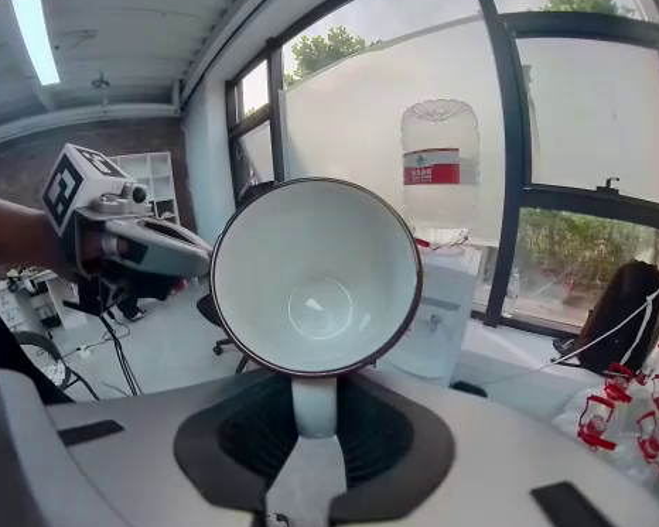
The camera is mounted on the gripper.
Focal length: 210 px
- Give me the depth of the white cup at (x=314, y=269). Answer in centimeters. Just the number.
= 10.3
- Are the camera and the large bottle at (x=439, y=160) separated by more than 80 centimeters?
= no
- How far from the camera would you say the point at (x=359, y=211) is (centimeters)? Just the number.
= 9.8
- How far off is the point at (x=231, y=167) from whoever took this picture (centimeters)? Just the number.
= 235.3
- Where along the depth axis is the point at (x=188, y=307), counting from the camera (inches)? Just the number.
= 82.7
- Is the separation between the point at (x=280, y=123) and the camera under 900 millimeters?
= no
